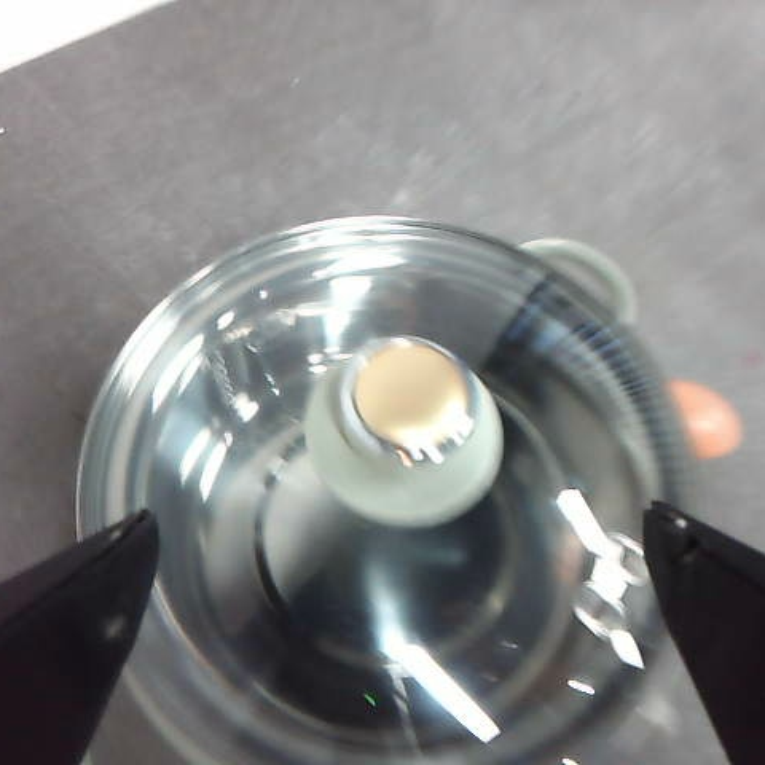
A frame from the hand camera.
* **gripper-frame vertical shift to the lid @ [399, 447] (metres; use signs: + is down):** 0.03
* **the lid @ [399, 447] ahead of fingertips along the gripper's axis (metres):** 0.10
